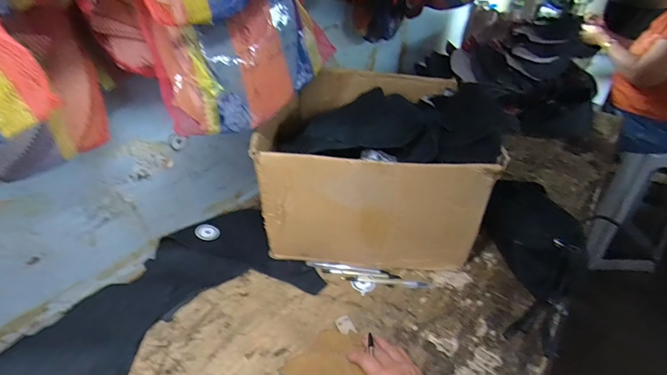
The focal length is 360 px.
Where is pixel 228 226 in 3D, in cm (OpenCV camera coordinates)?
(-21.6, 8.0, 75.0)

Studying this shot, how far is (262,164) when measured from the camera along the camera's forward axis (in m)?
0.519

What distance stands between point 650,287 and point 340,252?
1.548 metres

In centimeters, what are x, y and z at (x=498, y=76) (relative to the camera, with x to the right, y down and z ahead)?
(48.0, -32.4, 106.0)

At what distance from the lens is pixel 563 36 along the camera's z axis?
1059mm

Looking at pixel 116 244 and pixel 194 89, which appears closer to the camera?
pixel 194 89

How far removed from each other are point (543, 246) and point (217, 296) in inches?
21.51

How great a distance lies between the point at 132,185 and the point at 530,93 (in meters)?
1.043

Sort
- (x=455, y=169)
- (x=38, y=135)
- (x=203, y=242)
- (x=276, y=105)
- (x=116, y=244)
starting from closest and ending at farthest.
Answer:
(x=38, y=135) → (x=455, y=169) → (x=276, y=105) → (x=116, y=244) → (x=203, y=242)

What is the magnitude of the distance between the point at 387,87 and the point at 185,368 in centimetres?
63.6

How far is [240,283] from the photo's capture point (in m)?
0.626

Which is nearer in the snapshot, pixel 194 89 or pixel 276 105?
pixel 194 89

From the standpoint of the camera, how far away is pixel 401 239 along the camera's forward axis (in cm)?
59.7

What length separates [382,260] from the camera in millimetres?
638

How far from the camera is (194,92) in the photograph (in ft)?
1.475

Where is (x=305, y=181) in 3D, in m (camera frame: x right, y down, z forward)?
(-0.041, -0.008, 0.528)

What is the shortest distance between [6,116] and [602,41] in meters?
1.623

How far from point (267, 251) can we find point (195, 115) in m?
0.306

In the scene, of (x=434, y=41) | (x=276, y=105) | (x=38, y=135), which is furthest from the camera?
(x=434, y=41)

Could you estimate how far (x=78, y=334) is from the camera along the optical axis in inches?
21.13

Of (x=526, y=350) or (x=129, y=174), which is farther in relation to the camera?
(x=129, y=174)

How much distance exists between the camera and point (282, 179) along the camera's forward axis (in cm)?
53.0

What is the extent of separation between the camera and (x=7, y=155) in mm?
373
